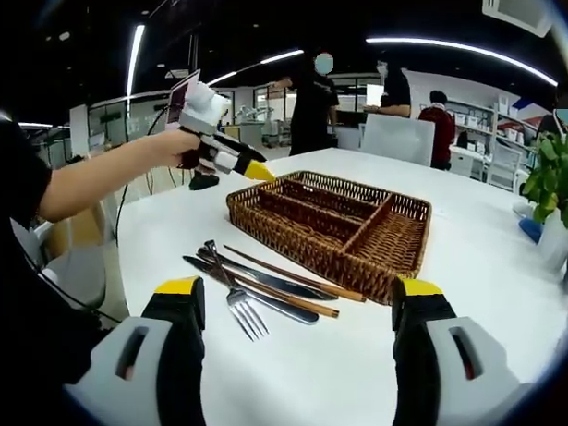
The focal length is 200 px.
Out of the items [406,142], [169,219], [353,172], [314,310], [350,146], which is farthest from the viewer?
[350,146]

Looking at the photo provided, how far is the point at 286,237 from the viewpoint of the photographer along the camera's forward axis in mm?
287

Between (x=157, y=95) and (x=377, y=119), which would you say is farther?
(x=157, y=95)

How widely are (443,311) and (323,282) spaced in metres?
0.201

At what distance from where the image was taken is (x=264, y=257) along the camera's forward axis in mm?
298

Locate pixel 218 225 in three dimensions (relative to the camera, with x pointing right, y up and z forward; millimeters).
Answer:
(-135, -26, 389)

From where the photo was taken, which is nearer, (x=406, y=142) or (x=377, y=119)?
(x=406, y=142)

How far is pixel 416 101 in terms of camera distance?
10.447 ft

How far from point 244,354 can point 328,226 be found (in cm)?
24.1

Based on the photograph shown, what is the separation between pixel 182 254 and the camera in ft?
0.970

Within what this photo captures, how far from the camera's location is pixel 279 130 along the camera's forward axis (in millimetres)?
4830

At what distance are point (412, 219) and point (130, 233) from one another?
24.81 inches

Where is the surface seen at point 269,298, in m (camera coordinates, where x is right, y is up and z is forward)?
(-0.019, -0.105, 0.225)

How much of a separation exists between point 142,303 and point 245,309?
14.5 cm

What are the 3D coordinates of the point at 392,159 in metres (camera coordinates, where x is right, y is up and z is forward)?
(0.635, 0.308, 0.998)

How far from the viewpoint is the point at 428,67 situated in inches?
98.65

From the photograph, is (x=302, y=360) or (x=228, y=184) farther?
(x=228, y=184)

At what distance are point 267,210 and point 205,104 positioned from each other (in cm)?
25.5

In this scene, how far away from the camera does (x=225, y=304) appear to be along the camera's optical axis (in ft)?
0.697

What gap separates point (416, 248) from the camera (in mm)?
280

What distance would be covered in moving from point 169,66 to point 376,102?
491.4 cm

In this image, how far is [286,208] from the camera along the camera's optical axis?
0.389 meters

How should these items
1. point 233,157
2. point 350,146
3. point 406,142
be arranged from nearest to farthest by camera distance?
point 233,157 → point 406,142 → point 350,146
